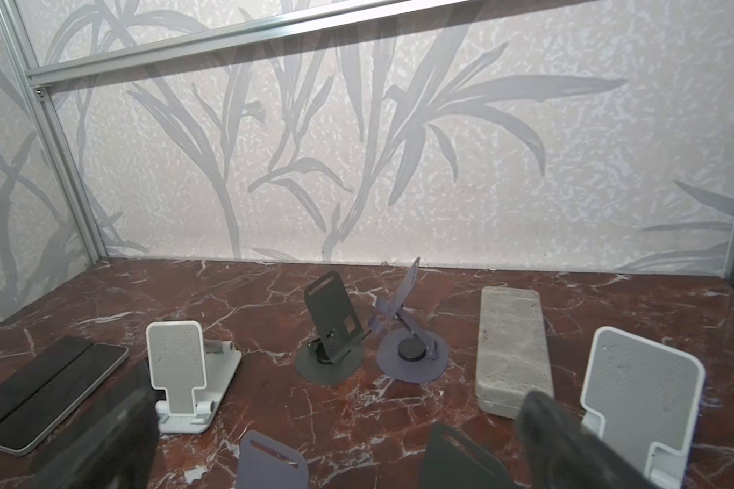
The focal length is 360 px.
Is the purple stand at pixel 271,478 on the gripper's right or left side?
That's left.
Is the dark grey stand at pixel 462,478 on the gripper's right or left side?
That's right.
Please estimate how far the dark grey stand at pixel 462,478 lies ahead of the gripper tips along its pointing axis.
3.0 in ahead.
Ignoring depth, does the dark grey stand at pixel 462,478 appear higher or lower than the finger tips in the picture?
In the picture, the dark grey stand at pixel 462,478 appears lower than the finger tips.
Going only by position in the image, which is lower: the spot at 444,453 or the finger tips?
The spot at 444,453 is lower in the image.
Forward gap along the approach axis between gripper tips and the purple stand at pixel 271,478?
2.9 in.
